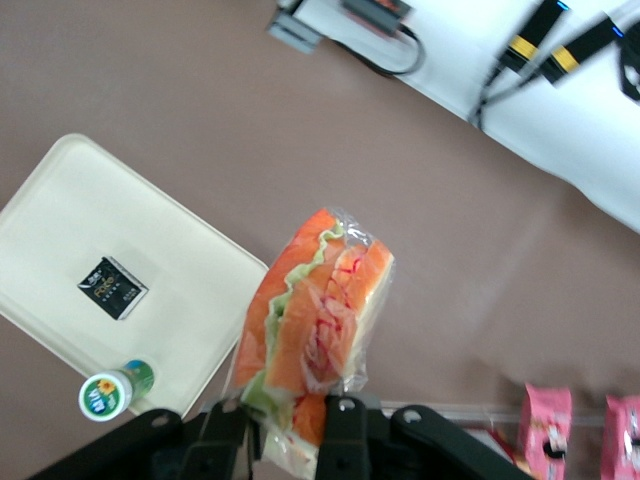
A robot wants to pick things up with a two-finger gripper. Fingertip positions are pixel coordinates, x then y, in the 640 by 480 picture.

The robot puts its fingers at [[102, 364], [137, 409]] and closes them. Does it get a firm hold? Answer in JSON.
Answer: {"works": true}

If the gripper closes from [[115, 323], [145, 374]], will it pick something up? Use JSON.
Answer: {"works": false, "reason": "slips"}

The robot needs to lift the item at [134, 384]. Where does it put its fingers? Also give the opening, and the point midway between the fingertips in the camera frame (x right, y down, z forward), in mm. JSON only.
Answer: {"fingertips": [[103, 362], [130, 416]], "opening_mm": 75, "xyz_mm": [-260, 186, 478]}

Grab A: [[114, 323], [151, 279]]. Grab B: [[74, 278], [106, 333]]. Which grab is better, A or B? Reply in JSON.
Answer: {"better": "A", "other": "slips"}

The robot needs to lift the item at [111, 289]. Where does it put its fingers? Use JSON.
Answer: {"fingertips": [[94, 311], [140, 264]]}

